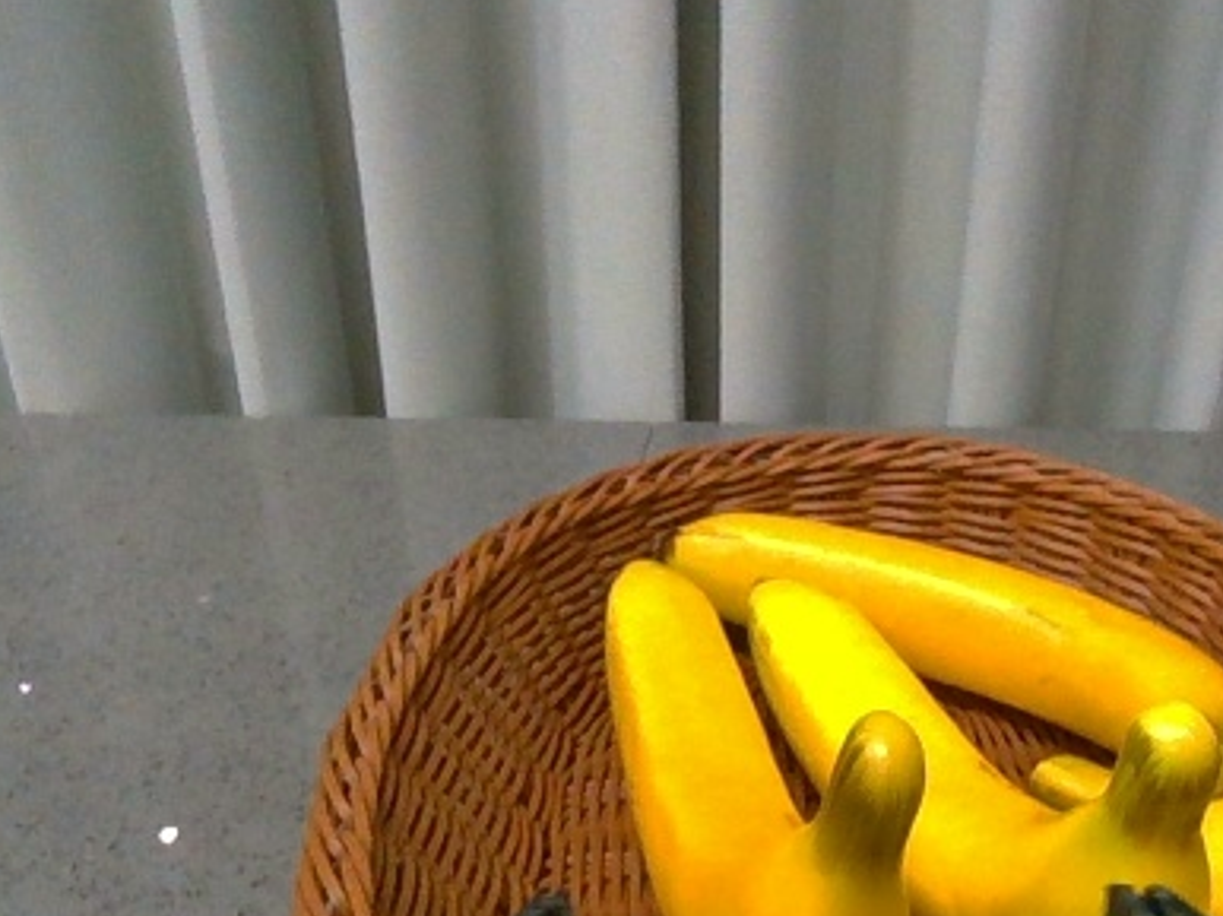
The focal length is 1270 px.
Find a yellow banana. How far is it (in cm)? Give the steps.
Position in the image: (993, 629)
Endpoints: (944, 678), (985, 558)
Span in the image = sqrt((985 - 944)^2 + (678 - 558)^2) = 127 px
Real span ≈ 3.9 cm
Distance = focal length * real span / span in the image = 1270 * 3.9 / 127 = 39.0 cm
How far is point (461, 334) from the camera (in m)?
0.634
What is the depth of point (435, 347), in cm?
63.2
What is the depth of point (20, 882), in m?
0.333
